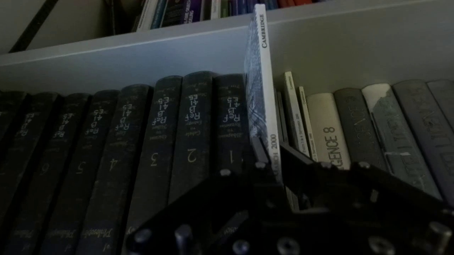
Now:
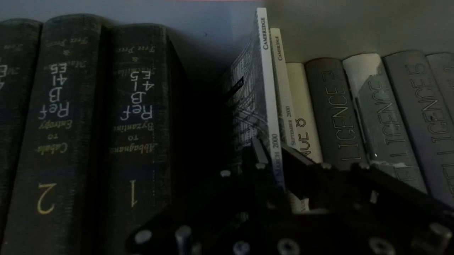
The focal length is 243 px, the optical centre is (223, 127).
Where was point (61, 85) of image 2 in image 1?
[195, 104]
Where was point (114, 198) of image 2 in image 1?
[221, 159]
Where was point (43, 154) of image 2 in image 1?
[188, 136]
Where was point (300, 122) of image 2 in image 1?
[331, 129]
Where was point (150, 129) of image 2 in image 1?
[239, 125]
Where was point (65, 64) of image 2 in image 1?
[196, 95]
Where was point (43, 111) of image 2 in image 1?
[187, 117]
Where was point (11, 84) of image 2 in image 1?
[170, 106]
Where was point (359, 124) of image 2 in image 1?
[375, 129]
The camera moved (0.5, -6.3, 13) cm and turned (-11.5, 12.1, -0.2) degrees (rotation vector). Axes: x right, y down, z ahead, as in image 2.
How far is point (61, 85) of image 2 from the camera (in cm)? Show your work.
Same point in image 1: (195, 104)
Lens distortion: small
Corrected for the turn = (195, 104) rotated by (11.5, -12.1, 0.2) degrees = (139, 50)
Shift in x = 139 - 61 = 78 px
Pixels from centre = 139 - 223 = -84 px
Depth = (focal length * move right - pixels from centre * move ahead) / shift = (243 * 0.5 - (-84) * 13) / 78 = (121.5 - (-1092)) / 78 = 1213.5 / 78 = 15.6 cm
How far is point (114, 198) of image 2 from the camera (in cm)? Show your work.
Same point in image 1: (221, 159)
Lens distortion: small
Corrected for the turn = (221, 159) rotated by (11.5, -12.1, 0.2) degrees = (169, 110)
Shift in y = 110 - 198 = -88 px
Pixels from centre = 110 - 127 = -17 px
Depth = (focal length * move down - pixels from centre * move ahead) / shift = (243 * (-6.3) - (-17) * 13) / (-88) = (-1530.9 - (-221)) / (-88) = -1309.9 / (-88) = 14.9 cm
